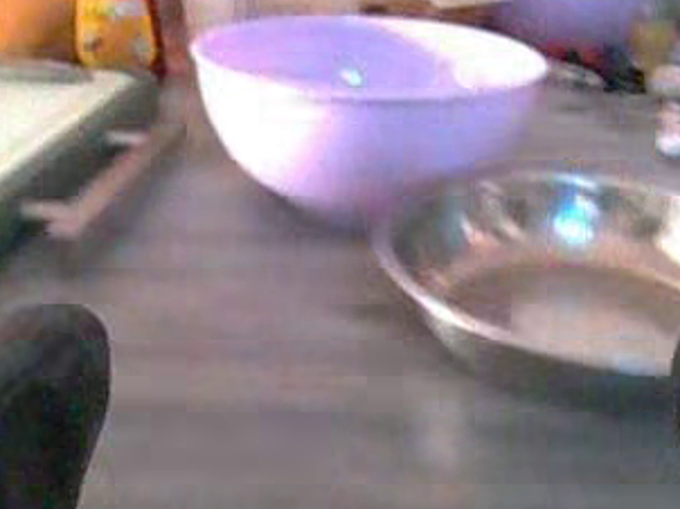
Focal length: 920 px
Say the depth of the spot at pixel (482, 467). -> 23.5 centimeters
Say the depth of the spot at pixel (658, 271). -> 31.9 centimeters
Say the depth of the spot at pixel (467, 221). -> 33.3 centimeters
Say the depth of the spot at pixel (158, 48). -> 56.3 centimeters
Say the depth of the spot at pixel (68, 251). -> 33.3 centimeters
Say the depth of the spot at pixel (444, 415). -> 25.4 centimeters
